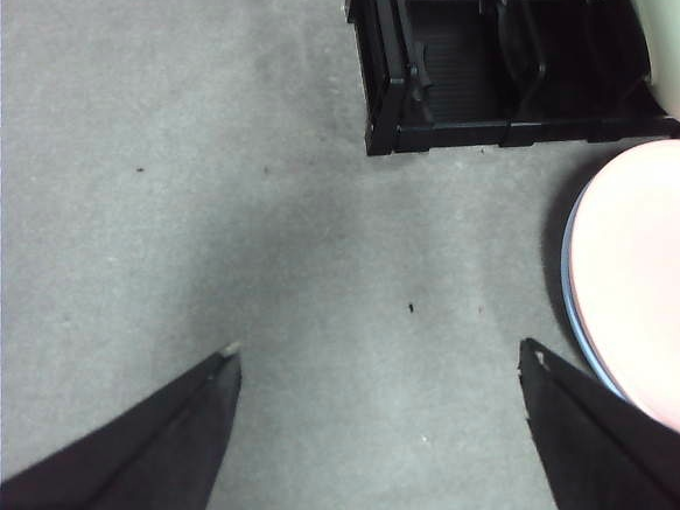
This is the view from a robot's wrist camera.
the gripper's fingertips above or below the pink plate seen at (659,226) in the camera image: Below.
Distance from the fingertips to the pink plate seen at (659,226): 30.8 centimeters.
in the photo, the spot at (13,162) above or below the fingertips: Above.
